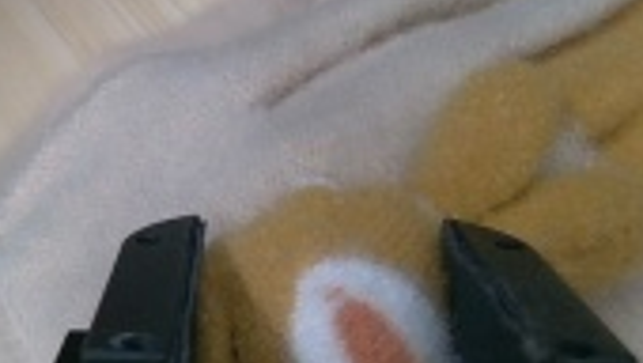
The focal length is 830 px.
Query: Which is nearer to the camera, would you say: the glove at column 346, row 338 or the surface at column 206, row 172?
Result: glove at column 346, row 338
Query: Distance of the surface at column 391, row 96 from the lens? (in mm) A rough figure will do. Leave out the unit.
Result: 109
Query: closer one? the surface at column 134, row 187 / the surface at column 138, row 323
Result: surface at column 138, row 323
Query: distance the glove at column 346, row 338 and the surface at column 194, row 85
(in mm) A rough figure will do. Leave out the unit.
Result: 50
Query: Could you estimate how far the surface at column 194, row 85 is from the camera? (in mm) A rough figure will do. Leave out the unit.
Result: 117
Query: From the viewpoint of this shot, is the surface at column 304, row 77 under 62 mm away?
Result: No.
